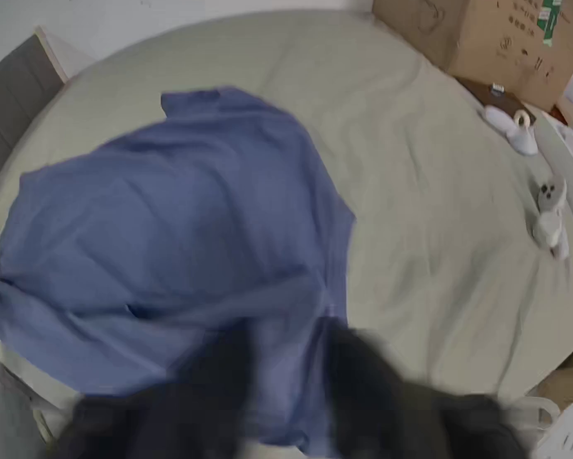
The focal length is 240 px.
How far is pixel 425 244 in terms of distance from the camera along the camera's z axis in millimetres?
214

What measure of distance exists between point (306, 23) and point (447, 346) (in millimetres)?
822

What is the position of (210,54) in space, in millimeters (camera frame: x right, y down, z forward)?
(-183, -422, 448)

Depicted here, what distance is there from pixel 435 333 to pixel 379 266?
8.4 cm

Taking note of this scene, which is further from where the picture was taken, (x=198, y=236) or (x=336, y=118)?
(x=336, y=118)

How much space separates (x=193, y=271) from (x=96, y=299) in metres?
0.11

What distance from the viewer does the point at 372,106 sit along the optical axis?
1.024 feet

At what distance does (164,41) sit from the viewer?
0.58 metres

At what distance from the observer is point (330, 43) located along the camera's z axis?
44.1 centimetres

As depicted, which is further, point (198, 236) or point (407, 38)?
point (407, 38)

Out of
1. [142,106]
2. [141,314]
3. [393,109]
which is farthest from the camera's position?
[142,106]

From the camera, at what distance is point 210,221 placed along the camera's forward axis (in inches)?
8.25

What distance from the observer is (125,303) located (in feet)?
0.60

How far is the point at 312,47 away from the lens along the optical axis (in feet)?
1.40

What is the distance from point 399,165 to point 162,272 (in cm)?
28.4

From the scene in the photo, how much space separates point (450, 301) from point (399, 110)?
28.4cm

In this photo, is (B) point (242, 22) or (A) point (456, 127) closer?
(A) point (456, 127)

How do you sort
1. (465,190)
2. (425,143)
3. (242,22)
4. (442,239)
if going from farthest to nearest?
1. (242,22)
2. (425,143)
3. (465,190)
4. (442,239)

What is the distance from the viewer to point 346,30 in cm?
49.8

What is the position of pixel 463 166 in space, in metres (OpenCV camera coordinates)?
(0.245, -0.086, 0.259)

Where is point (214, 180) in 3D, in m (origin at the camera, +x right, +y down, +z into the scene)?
(-0.070, -0.048, 0.220)

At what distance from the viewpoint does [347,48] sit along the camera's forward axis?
0.43 metres

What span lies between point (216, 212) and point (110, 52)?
119.0cm
